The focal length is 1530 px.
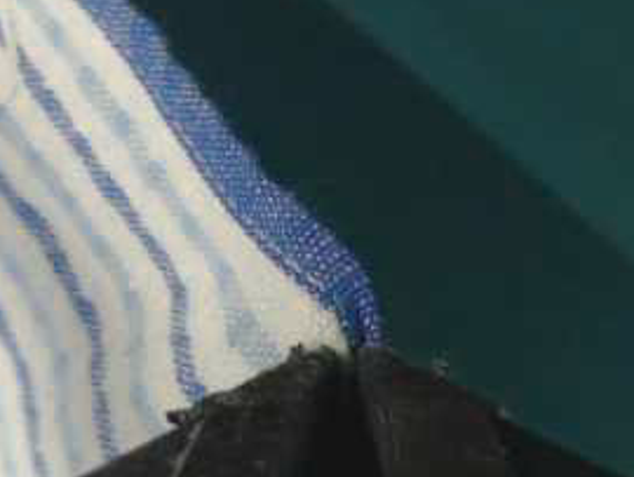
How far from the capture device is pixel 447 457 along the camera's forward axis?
112 millimetres

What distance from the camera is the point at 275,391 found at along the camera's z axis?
0.441ft

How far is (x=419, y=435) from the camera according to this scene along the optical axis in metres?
0.12

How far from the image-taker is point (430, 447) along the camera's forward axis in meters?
0.12

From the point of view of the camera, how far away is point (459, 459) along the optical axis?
112mm

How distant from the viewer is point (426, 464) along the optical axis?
0.366ft
